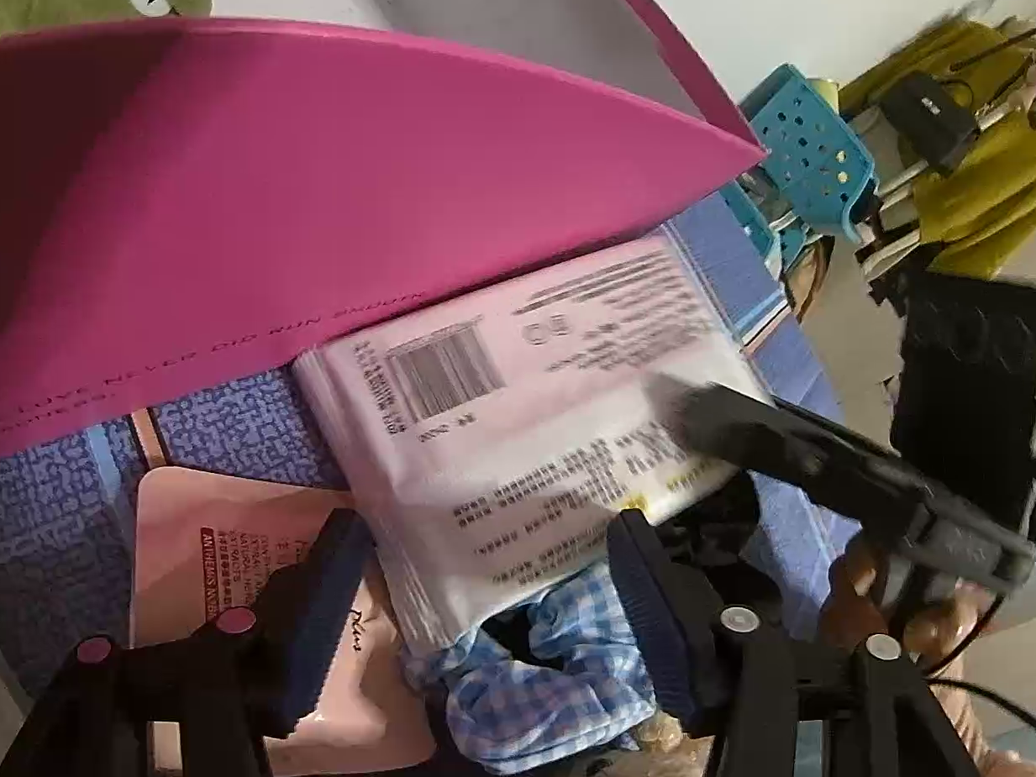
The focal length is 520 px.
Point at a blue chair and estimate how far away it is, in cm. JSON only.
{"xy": [812, 156], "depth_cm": 63.3}
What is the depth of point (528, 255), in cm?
14.3
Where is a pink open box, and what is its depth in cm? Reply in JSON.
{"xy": [250, 183], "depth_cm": 5.4}
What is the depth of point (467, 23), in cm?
20.4
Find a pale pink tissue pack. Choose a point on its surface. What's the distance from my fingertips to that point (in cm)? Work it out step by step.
Where the fingertips would meet: pixel (485, 522), depth ≈ 13.1 cm
Pale pink tissue pack: pixel (528, 417), depth ≈ 12.9 cm
Ahead = object depth - fingertip depth = 12.9 - 13.1 = -0.2 cm
Right of the fingertips ≈ 1.1 cm
Down from the fingertips ≈ -2.7 cm
Total distance = sqrt(ahead^2 + right^2 + down^2) = sqrt((-0.2)^2 + 1.1^2 + (-2.7)^2) = 2.9 cm
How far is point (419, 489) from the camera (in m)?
0.12
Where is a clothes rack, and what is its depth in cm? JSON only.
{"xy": [904, 177], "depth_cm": 75.1}
